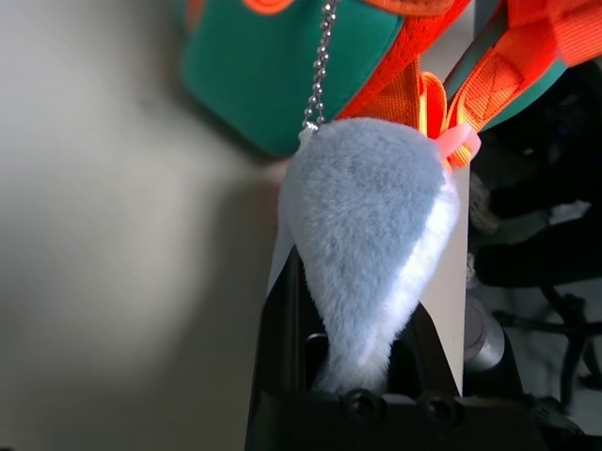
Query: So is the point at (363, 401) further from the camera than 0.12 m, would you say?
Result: No.
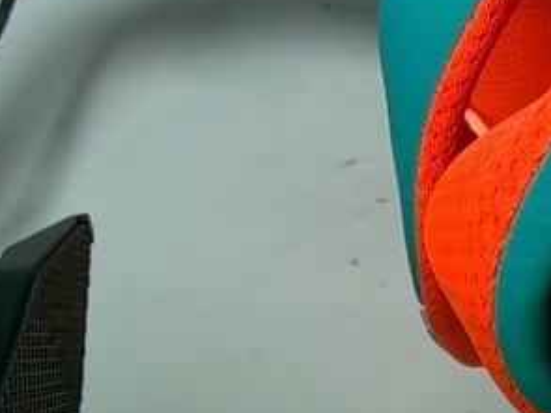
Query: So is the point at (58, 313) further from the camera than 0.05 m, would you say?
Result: Yes.
